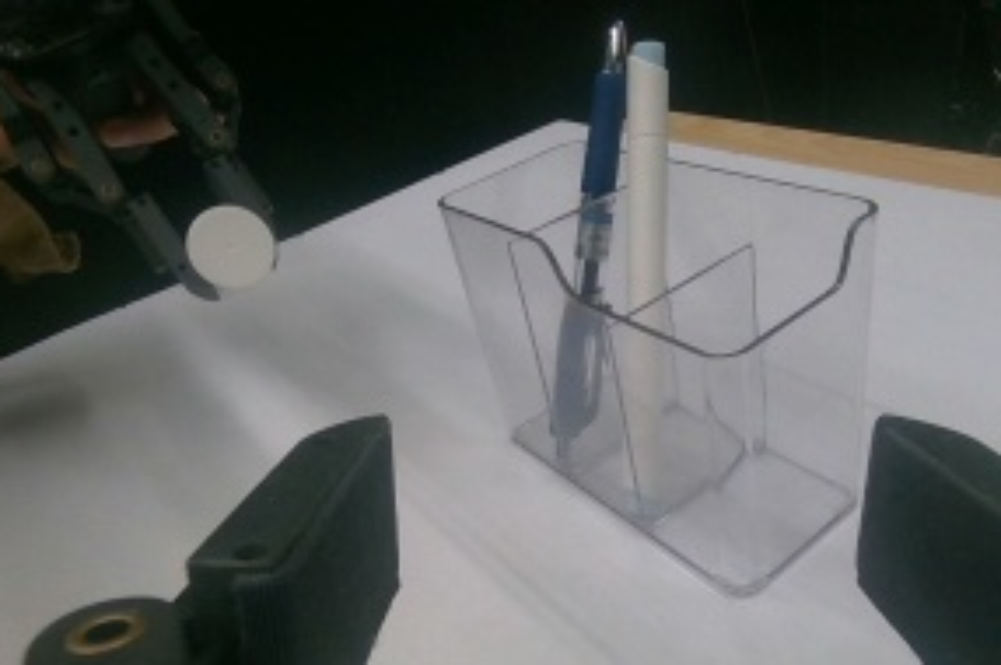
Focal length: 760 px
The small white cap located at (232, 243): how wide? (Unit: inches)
Somewhere near 1.2 inches.
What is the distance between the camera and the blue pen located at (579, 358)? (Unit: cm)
Close to 22.6 centimetres.
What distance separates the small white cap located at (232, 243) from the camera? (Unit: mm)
Estimated at 272 millimetres.
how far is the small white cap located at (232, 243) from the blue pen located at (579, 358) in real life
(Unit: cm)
Somewhere around 13.8 centimetres.
